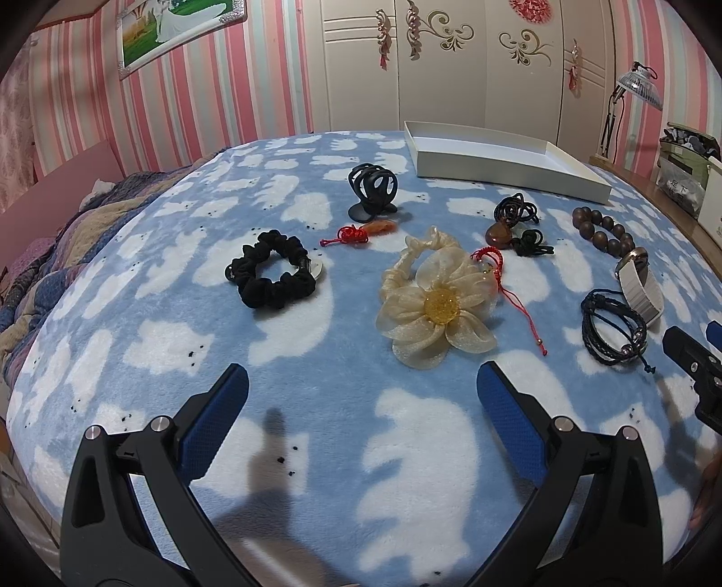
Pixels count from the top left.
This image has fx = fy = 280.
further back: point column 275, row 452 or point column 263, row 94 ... Point column 263, row 94.
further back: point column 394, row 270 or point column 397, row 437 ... Point column 394, row 270.
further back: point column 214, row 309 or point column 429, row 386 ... Point column 214, row 309.
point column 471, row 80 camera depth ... 91 centimetres.
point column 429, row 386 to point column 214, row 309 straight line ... 15 centimetres.
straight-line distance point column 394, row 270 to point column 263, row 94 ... 200 centimetres.
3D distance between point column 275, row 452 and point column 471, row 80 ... 139 centimetres.
